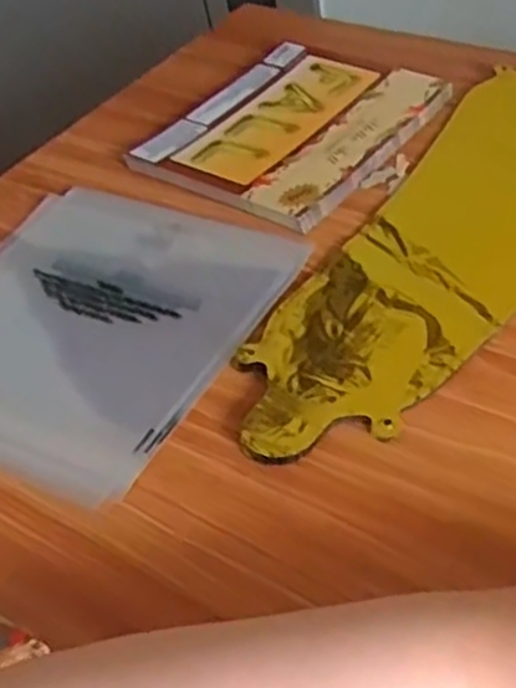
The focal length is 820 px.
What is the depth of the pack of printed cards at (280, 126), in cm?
60.7
